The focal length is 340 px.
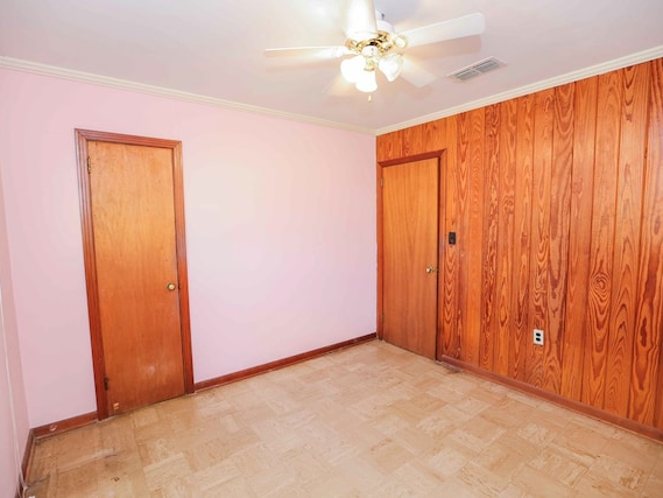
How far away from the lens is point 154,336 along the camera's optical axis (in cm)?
255

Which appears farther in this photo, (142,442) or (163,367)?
(163,367)

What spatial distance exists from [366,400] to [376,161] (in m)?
2.54

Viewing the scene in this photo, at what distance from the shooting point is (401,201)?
144 inches

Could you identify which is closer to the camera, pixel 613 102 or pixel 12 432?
pixel 12 432

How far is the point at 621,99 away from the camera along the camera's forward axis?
7.34 ft

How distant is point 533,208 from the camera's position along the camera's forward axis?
269 centimetres

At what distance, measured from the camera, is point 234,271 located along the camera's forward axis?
2924 millimetres

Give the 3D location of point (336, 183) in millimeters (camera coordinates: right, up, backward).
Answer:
(44, 697, -3589)

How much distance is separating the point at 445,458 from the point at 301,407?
1073mm

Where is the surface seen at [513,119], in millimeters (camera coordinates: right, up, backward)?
(1463, 1044, -2756)

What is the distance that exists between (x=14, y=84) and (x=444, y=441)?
3487 mm

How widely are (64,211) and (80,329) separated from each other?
81 centimetres

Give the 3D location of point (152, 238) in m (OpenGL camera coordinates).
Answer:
(-1.36, 0.08, -2.50)

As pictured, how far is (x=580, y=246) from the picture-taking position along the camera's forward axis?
245cm

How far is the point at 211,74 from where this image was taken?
2.24 metres

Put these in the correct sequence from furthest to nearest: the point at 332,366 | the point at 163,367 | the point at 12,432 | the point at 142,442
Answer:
the point at 332,366 → the point at 163,367 → the point at 142,442 → the point at 12,432

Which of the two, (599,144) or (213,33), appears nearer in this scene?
(213,33)

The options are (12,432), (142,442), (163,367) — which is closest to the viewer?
(12,432)

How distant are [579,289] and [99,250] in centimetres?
343

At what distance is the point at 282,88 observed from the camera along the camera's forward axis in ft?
8.19

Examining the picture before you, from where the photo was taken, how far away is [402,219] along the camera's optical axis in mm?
3672

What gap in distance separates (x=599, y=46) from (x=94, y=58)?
2.99 metres
